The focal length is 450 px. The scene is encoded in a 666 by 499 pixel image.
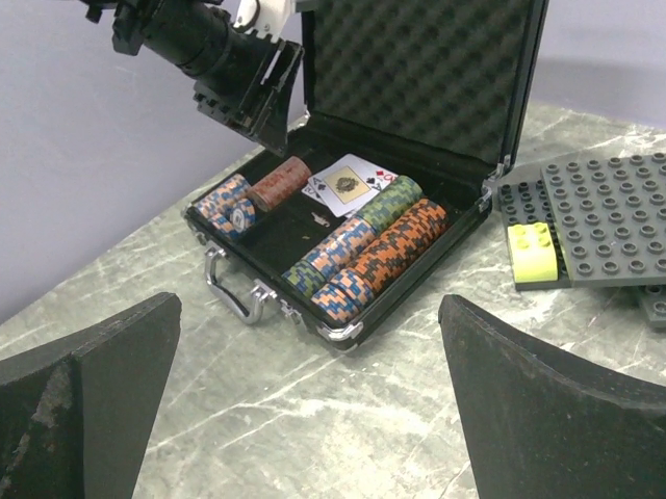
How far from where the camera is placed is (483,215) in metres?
0.428

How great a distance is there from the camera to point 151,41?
33.8 cm

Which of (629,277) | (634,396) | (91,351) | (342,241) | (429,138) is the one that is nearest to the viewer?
(634,396)

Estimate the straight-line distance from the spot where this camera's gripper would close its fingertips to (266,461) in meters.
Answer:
0.240

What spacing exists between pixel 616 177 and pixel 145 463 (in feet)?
1.473

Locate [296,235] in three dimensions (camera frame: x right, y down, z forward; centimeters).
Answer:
(-4.1, -1.5, 49.8)

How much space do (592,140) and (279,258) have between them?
0.356m

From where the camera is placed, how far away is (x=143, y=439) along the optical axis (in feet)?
0.392

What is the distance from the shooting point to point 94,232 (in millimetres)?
624

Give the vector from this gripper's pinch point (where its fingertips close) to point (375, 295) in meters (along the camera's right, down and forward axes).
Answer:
(0.043, 0.021, 0.231)

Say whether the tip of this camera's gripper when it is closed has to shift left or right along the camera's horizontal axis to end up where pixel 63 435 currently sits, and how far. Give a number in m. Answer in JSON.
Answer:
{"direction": "left", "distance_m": 0.042}

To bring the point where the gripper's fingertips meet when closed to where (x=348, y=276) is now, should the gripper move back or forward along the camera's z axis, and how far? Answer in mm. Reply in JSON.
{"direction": "forward", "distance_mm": 231}

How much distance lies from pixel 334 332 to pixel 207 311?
17.0 centimetres

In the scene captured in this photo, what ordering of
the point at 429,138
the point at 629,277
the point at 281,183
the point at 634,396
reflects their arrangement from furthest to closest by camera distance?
the point at 281,183 > the point at 429,138 > the point at 629,277 > the point at 634,396

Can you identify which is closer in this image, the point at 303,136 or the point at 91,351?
the point at 91,351

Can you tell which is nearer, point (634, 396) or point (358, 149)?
point (634, 396)

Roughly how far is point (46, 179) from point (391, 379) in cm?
49.5

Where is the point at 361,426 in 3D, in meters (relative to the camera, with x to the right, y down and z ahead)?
(0.021, 0.132, 0.336)

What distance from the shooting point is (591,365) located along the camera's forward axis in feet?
0.292

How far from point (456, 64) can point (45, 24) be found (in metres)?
0.451

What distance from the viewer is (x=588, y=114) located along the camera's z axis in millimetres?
512

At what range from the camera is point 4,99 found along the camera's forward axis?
0.500m

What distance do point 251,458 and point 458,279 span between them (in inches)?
8.99

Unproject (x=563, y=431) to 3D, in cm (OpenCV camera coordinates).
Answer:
(3.7, 2.9, 7.3)

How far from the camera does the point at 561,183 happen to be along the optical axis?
0.375 meters

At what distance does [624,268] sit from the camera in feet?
1.016

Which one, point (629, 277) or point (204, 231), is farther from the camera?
point (204, 231)
